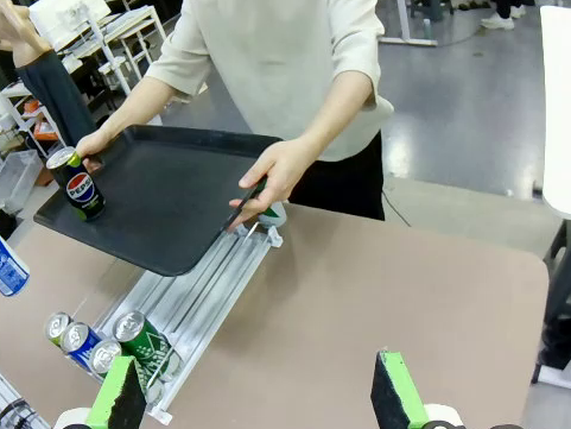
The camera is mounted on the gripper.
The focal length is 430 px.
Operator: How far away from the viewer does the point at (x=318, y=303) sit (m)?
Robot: 0.665 m
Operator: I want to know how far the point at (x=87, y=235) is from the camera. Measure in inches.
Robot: 24.5 in
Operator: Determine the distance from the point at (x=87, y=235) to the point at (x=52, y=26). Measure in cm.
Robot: 244.7 cm
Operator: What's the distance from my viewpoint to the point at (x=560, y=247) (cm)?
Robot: 154.8 cm
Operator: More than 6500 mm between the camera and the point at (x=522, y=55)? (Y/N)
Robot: N
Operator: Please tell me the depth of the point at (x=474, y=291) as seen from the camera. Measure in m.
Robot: 0.606 m
